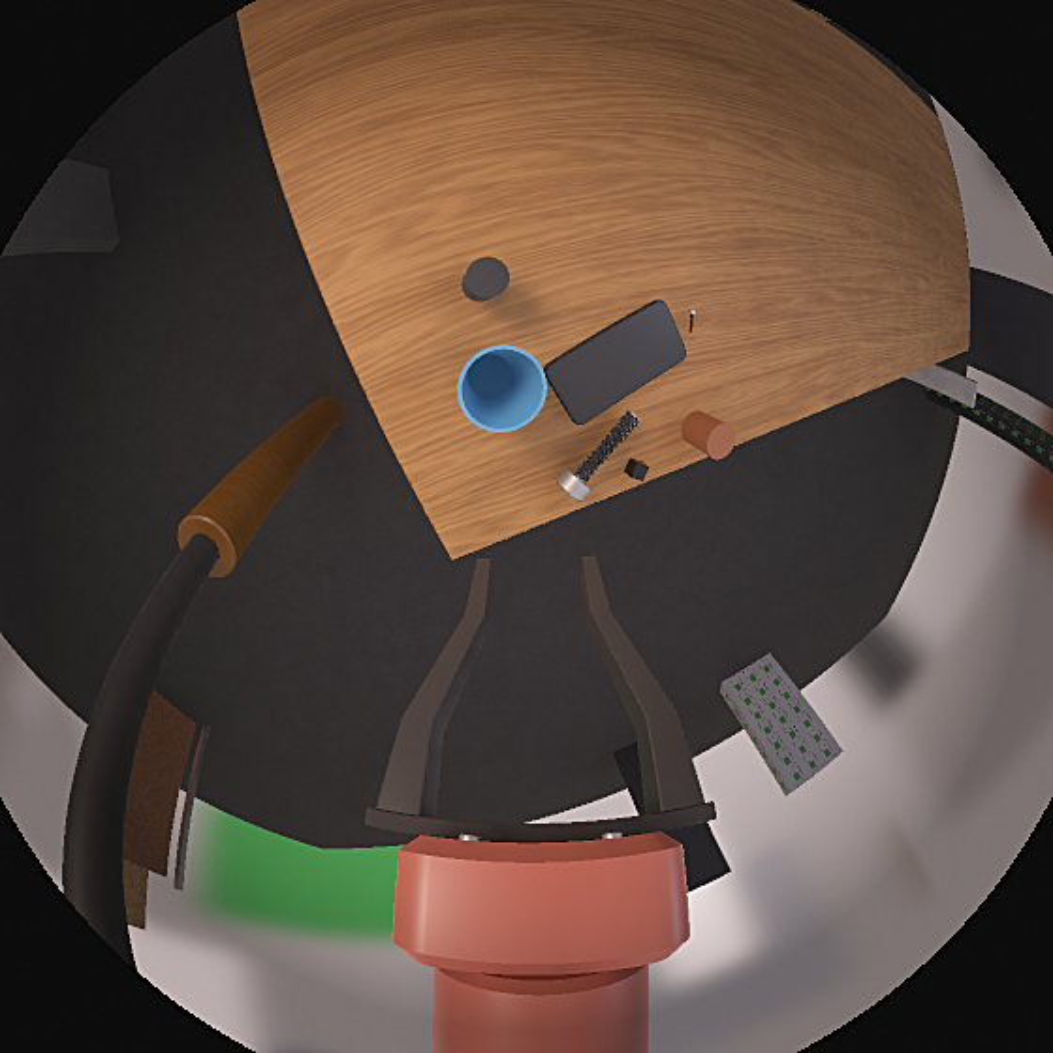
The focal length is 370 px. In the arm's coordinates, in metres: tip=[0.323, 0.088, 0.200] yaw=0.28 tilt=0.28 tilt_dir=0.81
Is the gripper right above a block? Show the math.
Block: at (636, 469)
Spot straight below the gripper: (477, 422)
Gap right in the picture ~ 0.172 m
Gap up in the picture ~ -0.064 m
Picture right, in the arm's axes = (cos(yaw), sin(yaw)) = (cos(0.28), sin(0.28)) = (0.961, 0.276)
Picture up, in the arm's axes = (-sin(yaw), cos(yaw)) = (-0.276, 0.961)
Move = gap right * picture right + gap up * picture up = 0.172 * (0.961, 0.276) + (-0.064) * (-0.276, 0.961) = (0.183, -0.014) m
Target = tip + move = (0.323, 0.088) + (0.183, -0.014) = (0.506, 0.074) m
Length of the move = sqrt(0.183**2 + (-0.014)**2) = 0.184 m
Lined up (within 0.02 m)? 0.184 >= 0.02, so no
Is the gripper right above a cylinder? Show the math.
Cylinder: at (486, 279)
Spot straight below the gripper: (477, 422)
Gap right in the picture ~ 0.010 m
Gap up in the picture ~ 0.136 m
Picture right, in the arm's axes = (cos(yaw), sin(yaw)) = (cos(0.28), sin(0.28)) = (0.961, 0.276)
Picture up, in the arm's axes = (-sin(yaw), cos(yaw)) = (-0.276, 0.961)
Move = gap right * picture right + gap up * picture up = 0.010 * (0.961, 0.276) + 0.136 * (-0.276, 0.961) = (-0.028, 0.133) m
Target = tip + move = (0.323, 0.088) + (-0.028, 0.133) = (0.295, 0.221) m
Length of the move = sqrt((-0.028)**2 + 0.133**2) = 0.136 m
Lined up (within 0.02 m)? 0.136 >= 0.02, so no
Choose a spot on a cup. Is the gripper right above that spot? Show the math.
Cup: at (502, 388)
Spot straight below the gripper: (477, 422)
Gap right in the picture ~ 0.027 m
Gap up in the picture ~ 0.033 m
Picture right, in the arm's axes = (cos(yaw), sin(yaw)) = (cos(0.28), sin(0.28)) = (0.961, 0.276)
Picture up, in the arm's axes = (-sin(yaw), cos(yaw)) = (-0.276, 0.961)
Move = gap right * picture right + gap up * picture up = 0.027 * (0.961, 0.276) + 0.033 * (-0.276, 0.961) = (0.017, 0.039) m
Target = tip + move = (0.323, 0.088) + (0.017, 0.039) = (0.340, 0.127) m
Length of the move = sqrt(0.017**2 + 0.039**2) = 0.043 m
Lined up (within 0.02 m)? 0.043 >= 0.02, so no
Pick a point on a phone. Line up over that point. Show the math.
Phone: at (615, 361)
Spot straight below the gripper: (477, 422)
Gap right in the picture ~ 0.143 m
Gap up in the picture ~ 0.057 m
Picture right, in the arm's axes = (cos(yaw), sin(yaw)) = (cos(0.28), sin(0.28)) = (0.961, 0.276)
Picture up, in the arm's axes = (-sin(yaw), cos(yaw)) = (-0.276, 0.961)
Move = gap right * picture right + gap up * picture up = 0.143 * (0.961, 0.276) + 0.057 * (-0.276, 0.961) = (0.122, 0.094) m
Target = tip + move = (0.323, 0.088) + (0.122, 0.094) = (0.445, 0.182) m
Length of the move = sqrt(0.122**2 + 0.094**2) = 0.154 m
Lined up already (within 0.02 m)? 0.154 >= 0.02, so no
